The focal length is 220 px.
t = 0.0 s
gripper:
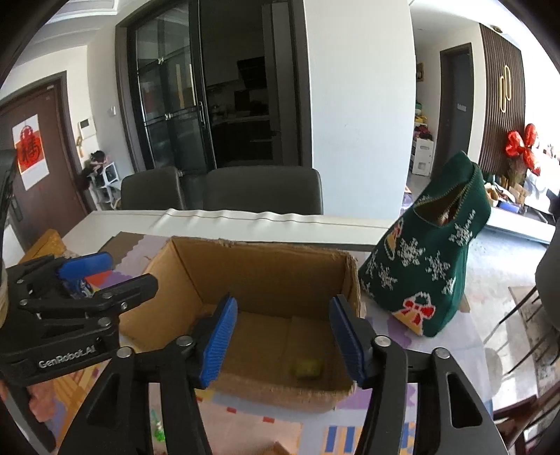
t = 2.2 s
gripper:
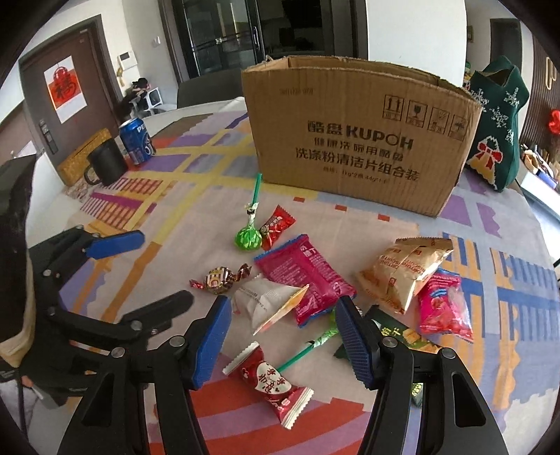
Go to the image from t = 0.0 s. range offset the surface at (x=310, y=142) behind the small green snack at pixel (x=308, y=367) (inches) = 36.2
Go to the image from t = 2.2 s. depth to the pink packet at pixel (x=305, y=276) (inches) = 6.9
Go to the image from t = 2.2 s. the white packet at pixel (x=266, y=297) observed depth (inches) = 5.6
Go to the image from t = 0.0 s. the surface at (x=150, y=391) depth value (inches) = 8.7
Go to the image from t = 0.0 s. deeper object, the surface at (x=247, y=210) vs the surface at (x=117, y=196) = surface at (x=117, y=196)
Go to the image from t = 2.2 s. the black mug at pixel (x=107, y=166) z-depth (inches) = 14.0
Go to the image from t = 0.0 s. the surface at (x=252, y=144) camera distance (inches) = 123.7
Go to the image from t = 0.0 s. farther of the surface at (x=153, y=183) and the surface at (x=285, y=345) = surface at (x=153, y=183)
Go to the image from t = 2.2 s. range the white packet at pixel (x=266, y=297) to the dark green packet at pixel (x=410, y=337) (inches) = 4.5
